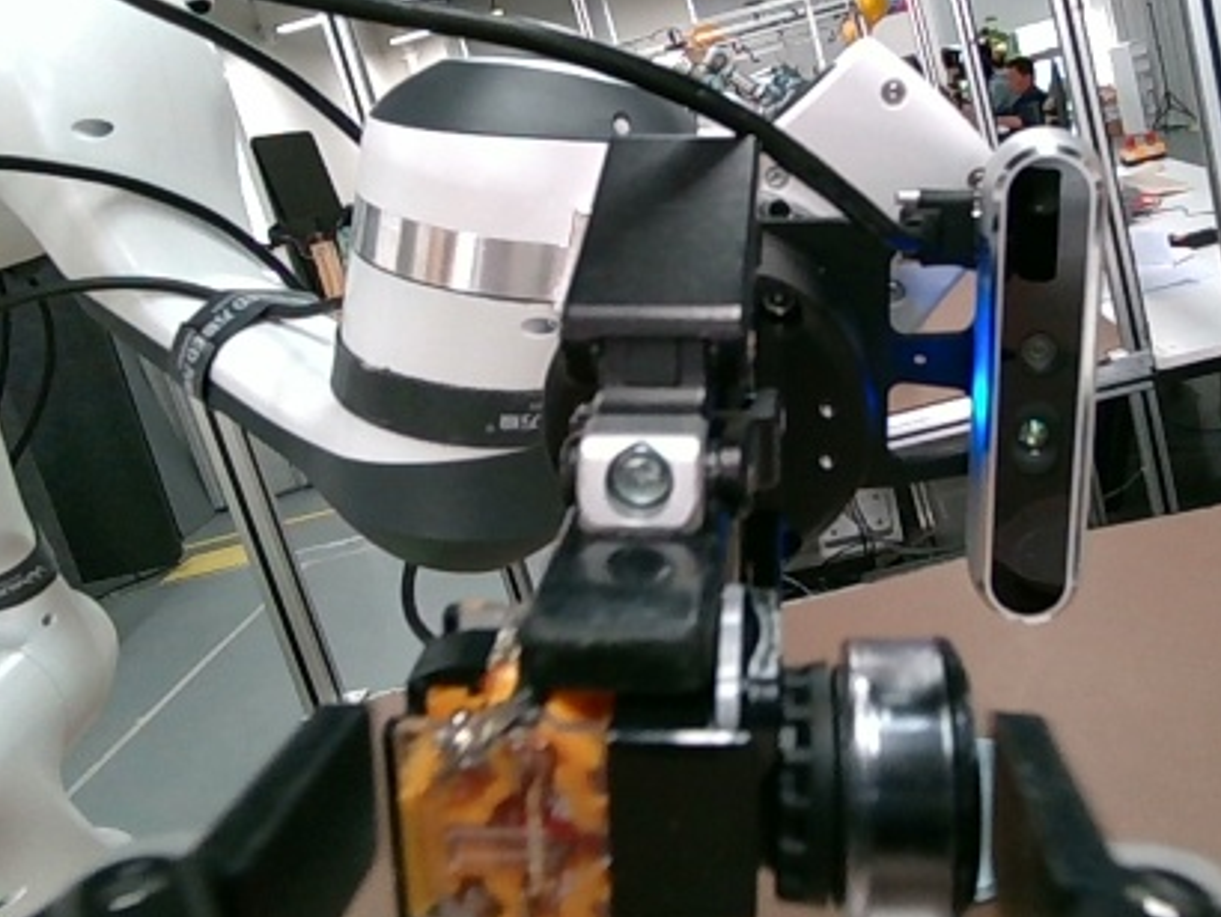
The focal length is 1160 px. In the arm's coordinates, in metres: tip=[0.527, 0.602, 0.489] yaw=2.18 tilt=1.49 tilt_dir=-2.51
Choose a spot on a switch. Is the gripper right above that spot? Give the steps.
Switch: at (668, 796)
Going straight down, the gripper lands at: (690, 746)
Gap right in the image ≈ 0.001 m
Gap up in the image ≈ -0.025 m
Image right, in the arm's axes = (cos(yaw), sin(yaw)) = (cos(2.18), sin(2.18)) = (-0.572, 0.820)
Image up, in the arm's axes = (-sin(yaw), cos(yaw)) = (-0.820, -0.572)
Move = gap right × image right + gap up × image up = 0.001 × (-0.572, 0.820) + (-0.025) × (-0.820, -0.572) = (0.020, 0.015) m
Target = tip + move = (0.527, 0.602) + (0.020, 0.015) = (0.547, 0.617) m
Length of the move = √(0.020² + 0.015²) = 0.025 m
Lined up (within 0.02 m)? 0.025 ≥ 0.02, so no
